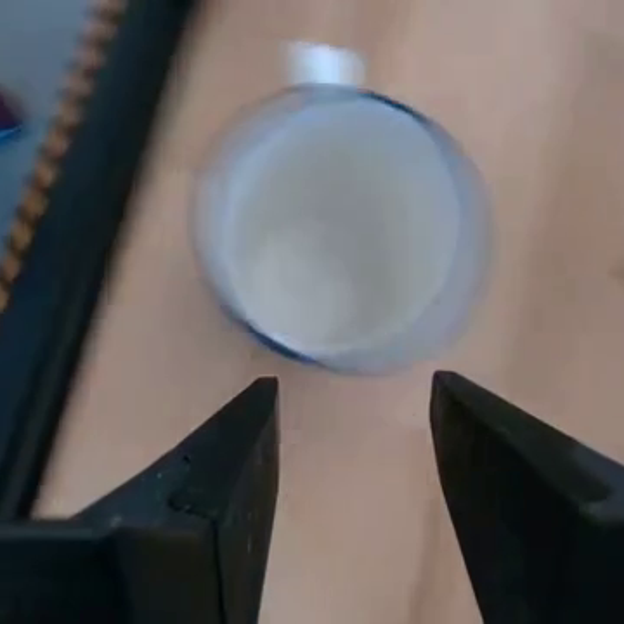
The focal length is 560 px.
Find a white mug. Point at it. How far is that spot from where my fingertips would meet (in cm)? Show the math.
Where the fingertips would meet: at (355, 409), depth ≈ 10.9 cm
White mug: at (342, 229), depth ≈ 17.4 cm
Ahead = object depth - fingertip depth = 17.4 - 10.9 = 6.5 cm
Right of the fingertips ≈ 0.2 cm
Down from the fingertips ≈ -4.4 cm
Distance = sqrt(ahead^2 + right^2 + down^2) = sqrt(6.5^2 + 0.2^2 + (-4.4)^2) = 7.9 cm
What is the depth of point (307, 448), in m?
0.264
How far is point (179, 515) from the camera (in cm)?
5.8
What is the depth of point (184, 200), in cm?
27.4
